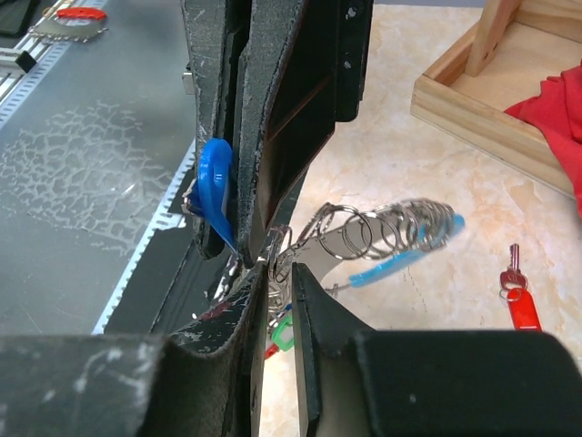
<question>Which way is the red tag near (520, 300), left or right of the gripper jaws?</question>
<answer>Pretty sure it's right.</answer>
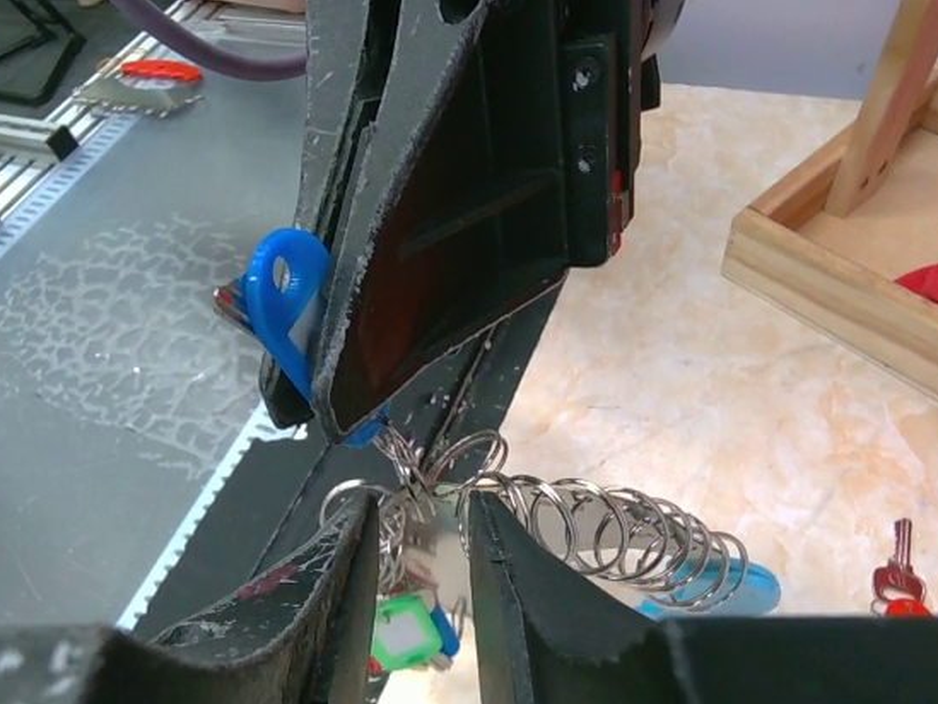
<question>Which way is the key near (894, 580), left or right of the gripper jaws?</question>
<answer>Pretty sure it's right.</answer>
